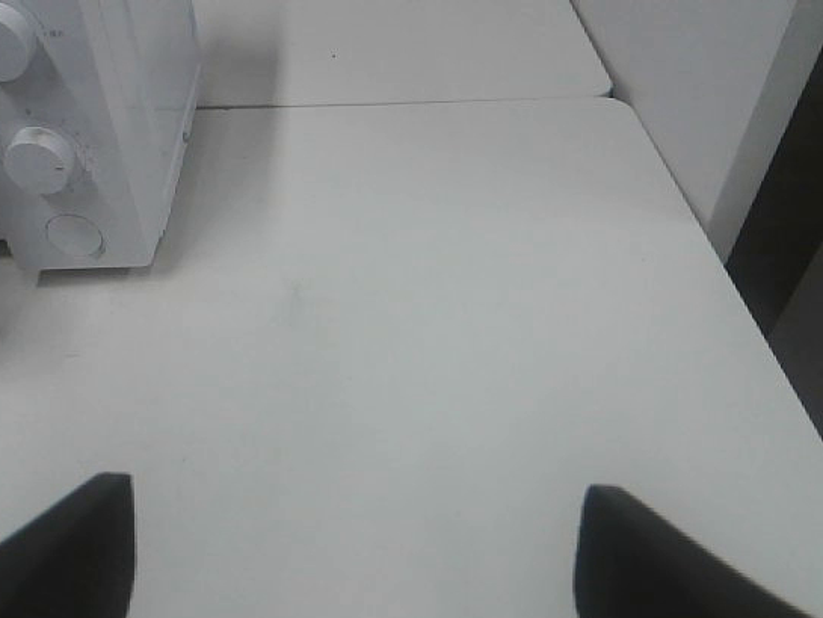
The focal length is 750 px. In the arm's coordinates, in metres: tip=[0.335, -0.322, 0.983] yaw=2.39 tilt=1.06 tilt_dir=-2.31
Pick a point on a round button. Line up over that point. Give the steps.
Round button: at (40, 157)
Where the gripper would land: below the picture
Offset right in the picture ≈ -0.186 m
Offset up in the picture ≈ 0.311 m
Picture right, in the arm's axes = (cos(yaw), sin(yaw)) = (cos(2.39), sin(2.39)) = (-0.731, 0.683)
Picture up, in the arm's axes = (-sin(yaw), cos(yaw)) = (-0.683, -0.731)
Move = offset right * picture right + offset up * picture up = -0.186 * (-0.731, 0.683) + 0.311 * (-0.683, -0.731) = (-0.076, -0.354) m
Target = tip + move = (0.335, -0.322) + (-0.076, -0.354) = (0.259, -0.676) m
Length of the move = sqrt((-0.076)^2 + (-0.354)^2) = 0.362 m
Already lined up (within 0.02 m)? 0.362 >= 0.02, so no
